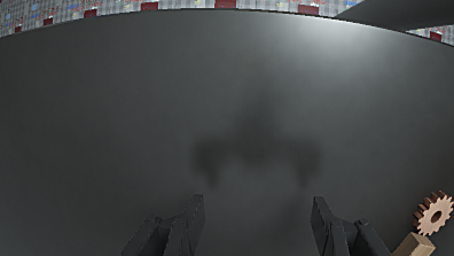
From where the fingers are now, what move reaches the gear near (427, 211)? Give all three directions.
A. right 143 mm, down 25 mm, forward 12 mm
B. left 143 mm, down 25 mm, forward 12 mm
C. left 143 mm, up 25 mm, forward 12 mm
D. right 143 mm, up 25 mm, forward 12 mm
A.
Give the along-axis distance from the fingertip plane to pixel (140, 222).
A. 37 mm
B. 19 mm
B.
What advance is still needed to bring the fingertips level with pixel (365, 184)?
22 mm.
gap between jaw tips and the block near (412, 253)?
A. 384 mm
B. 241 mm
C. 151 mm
C.
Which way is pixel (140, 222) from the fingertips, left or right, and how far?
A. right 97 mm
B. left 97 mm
B.
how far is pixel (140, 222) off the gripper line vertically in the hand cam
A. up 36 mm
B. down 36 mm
B.
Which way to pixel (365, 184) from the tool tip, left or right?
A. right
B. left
A.
